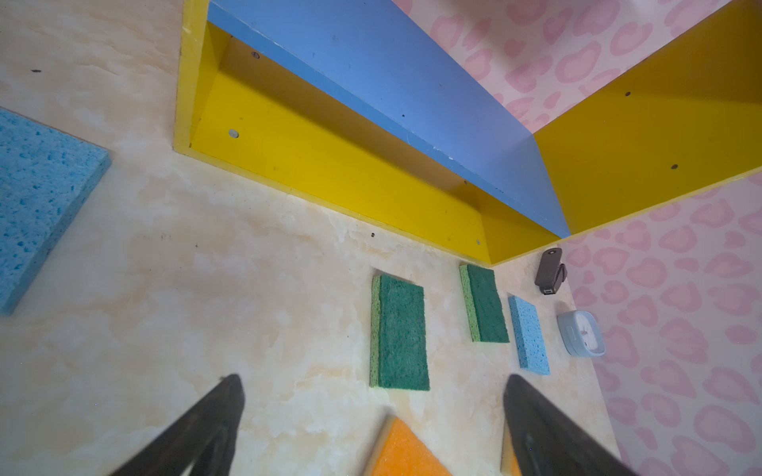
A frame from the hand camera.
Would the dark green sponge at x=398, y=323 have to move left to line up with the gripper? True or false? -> true
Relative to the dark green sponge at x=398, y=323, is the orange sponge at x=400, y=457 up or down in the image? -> down
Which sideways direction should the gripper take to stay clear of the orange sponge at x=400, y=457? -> left
